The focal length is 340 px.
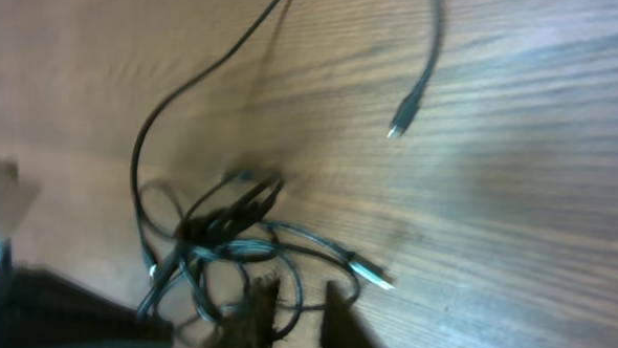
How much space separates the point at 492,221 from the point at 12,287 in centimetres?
27.1

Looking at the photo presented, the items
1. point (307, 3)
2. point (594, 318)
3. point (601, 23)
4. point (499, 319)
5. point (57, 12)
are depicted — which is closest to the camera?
point (601, 23)

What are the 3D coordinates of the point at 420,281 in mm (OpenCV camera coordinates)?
(85, 82, 260)

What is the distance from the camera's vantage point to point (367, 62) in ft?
0.842

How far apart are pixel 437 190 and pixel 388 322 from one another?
0.118 meters

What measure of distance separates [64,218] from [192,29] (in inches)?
16.58

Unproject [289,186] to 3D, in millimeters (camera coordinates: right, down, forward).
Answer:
(-18, 11, 309)

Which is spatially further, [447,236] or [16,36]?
[16,36]

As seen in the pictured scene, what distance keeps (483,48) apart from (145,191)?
39.4 centimetres

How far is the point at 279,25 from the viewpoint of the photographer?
0.291 metres

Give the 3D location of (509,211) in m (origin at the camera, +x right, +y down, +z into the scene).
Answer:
(0.130, 0.024, 0.222)

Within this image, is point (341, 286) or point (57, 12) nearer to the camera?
point (341, 286)

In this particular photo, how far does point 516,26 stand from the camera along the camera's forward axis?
8.12 inches

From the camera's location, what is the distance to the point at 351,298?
0.293 metres

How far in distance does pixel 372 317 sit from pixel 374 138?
14.8 cm

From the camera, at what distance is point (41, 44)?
517 mm

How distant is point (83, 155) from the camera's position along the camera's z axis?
1.622 feet

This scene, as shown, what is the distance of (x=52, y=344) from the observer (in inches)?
5.71

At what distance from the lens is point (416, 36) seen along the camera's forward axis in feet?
0.775

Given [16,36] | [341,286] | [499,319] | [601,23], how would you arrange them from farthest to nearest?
[16,36]
[341,286]
[499,319]
[601,23]

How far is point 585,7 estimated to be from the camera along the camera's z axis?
190mm

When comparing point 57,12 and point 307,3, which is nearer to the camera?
point 307,3

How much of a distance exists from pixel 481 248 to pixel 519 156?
6.7cm
